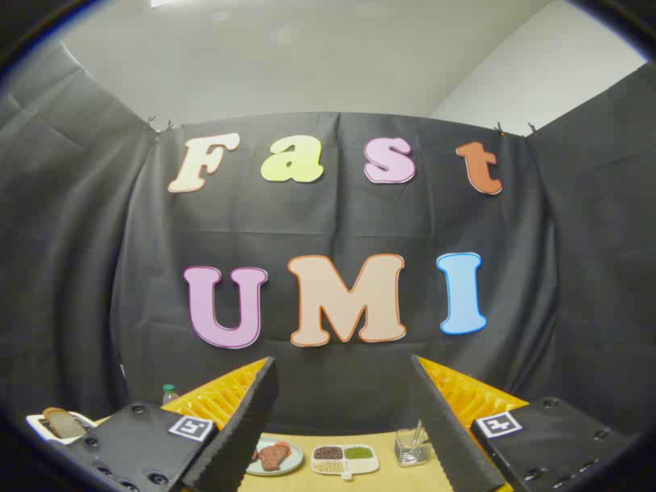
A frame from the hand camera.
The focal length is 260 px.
[request] the depth at the small green-capped bottle at (x=170, y=394)?
[reply] ~0.471m
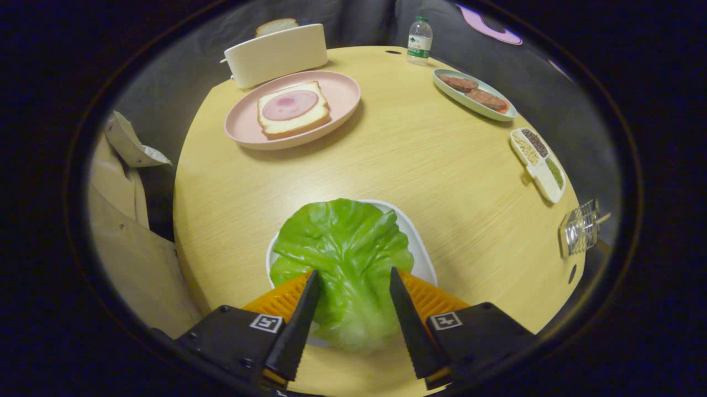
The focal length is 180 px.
[request] the depth at the pink plate at (x=342, y=91)?
[reply] ~0.227m
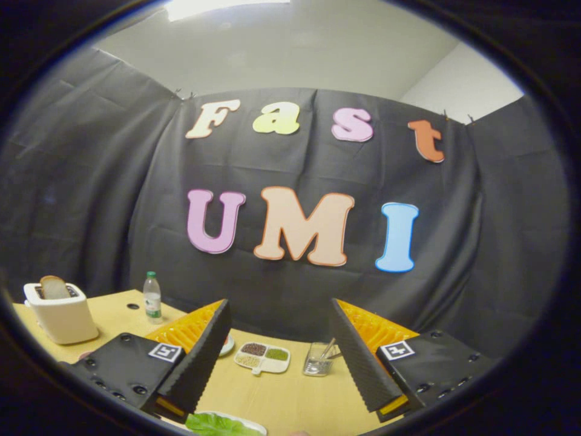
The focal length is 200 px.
[request] the depth at the spot at pixel (x=420, y=247)?
[reply] ~0.603m
